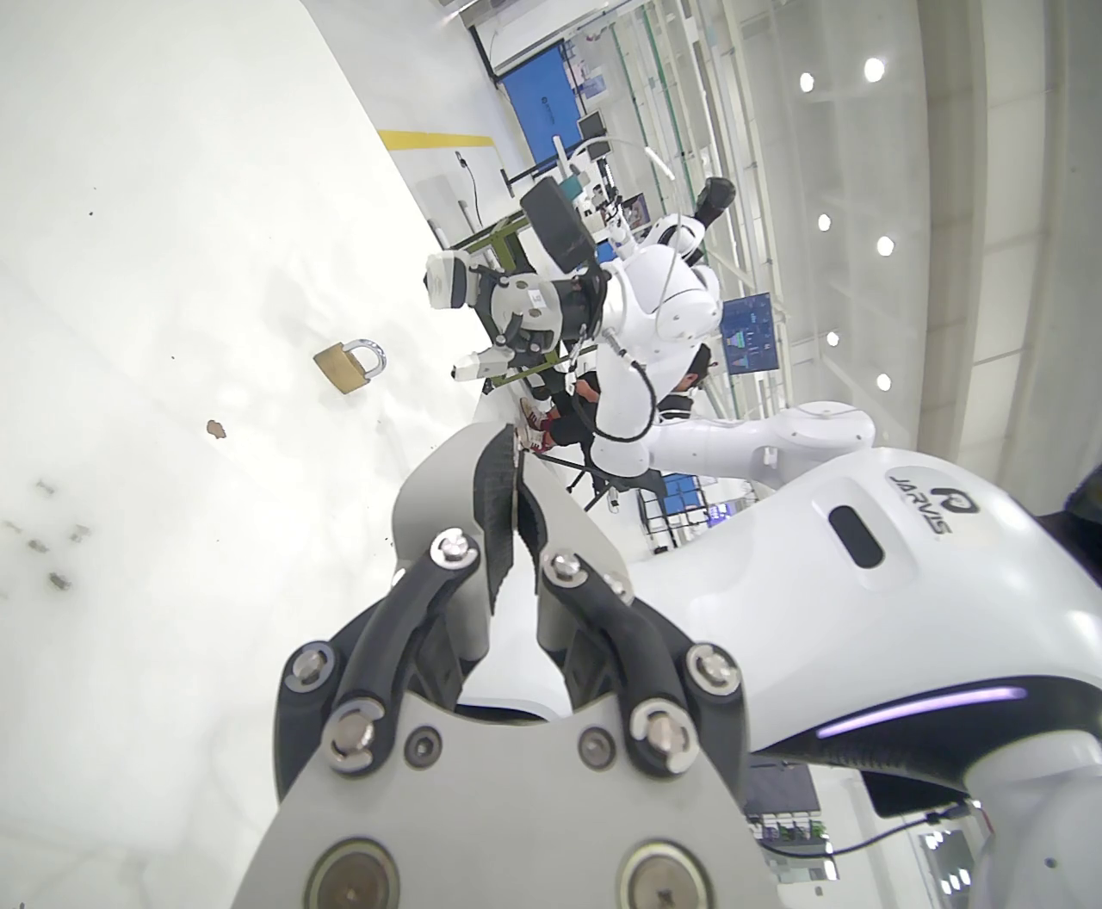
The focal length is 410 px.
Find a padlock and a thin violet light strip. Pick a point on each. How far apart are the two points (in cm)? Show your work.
Padlock: pixel (334, 361), depth: about 37.5 cm
Thin violet light strip: pixel (897, 711), depth: about 28.0 cm
Offset across the image: about 52.8 cm
Depth offset = 37.5 - 28.0 = 9.5 cm
Straight-line distance = sqrt(offset across the image^2 + depth offset^2) = sqrt(52.8^2 + 9.5^2) = 53.6 cm
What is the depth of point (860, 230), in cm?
400.7
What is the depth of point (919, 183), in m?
3.204
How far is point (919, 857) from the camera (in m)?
2.750
